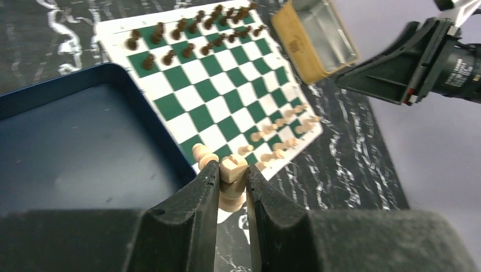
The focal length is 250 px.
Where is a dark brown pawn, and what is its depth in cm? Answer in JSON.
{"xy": [133, 39], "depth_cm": 34.6}
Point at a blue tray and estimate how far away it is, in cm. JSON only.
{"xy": [92, 156], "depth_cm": 29.4}
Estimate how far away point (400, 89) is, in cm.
30.2
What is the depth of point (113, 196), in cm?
29.5
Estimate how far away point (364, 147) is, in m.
0.627
